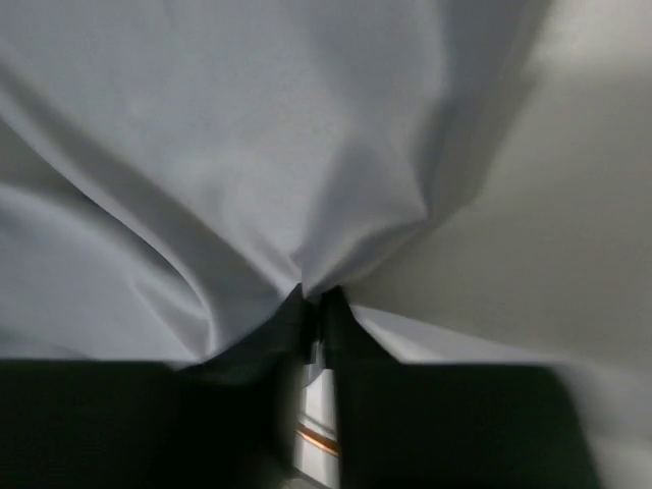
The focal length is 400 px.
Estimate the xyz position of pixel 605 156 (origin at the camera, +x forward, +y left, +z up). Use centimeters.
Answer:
(7.6, -5.2, 1.6)

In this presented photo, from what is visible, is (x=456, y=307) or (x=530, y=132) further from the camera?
(x=456, y=307)

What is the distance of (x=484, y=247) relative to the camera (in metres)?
0.102

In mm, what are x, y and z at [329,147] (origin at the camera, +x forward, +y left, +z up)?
(111, 2, 26)

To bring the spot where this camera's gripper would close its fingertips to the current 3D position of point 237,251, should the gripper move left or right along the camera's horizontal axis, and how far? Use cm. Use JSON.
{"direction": "left", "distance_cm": 3.4}

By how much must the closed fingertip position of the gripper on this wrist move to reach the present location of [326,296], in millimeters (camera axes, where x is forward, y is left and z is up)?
(-21, -3, 1)

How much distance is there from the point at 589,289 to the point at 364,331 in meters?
0.054

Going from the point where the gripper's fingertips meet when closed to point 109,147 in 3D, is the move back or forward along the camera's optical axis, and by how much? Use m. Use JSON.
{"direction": "forward", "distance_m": 0.021}

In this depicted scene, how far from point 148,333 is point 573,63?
0.229m

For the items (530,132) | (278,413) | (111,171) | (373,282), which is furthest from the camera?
(111,171)

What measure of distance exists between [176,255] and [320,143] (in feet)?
0.305

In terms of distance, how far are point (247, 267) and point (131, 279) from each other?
7.3cm

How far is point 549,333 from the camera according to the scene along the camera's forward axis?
106 millimetres

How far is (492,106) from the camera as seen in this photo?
82mm

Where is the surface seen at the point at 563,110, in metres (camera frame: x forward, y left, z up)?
(0.075, -0.043, 0.025)

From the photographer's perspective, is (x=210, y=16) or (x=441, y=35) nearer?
(x=441, y=35)

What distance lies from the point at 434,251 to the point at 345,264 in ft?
0.098

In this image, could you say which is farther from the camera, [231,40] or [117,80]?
[117,80]

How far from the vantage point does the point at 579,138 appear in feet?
0.251

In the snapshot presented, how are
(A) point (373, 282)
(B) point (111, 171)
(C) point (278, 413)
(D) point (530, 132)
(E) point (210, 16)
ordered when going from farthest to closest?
1. (B) point (111, 171)
2. (A) point (373, 282)
3. (E) point (210, 16)
4. (D) point (530, 132)
5. (C) point (278, 413)

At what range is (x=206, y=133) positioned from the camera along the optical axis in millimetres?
137

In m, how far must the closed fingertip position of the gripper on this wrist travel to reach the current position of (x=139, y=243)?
0.101

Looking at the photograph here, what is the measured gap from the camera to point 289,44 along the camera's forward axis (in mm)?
99

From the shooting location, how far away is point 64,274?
231mm

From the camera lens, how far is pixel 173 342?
0.684 feet

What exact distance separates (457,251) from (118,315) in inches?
8.08

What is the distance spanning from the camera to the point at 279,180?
0.130m
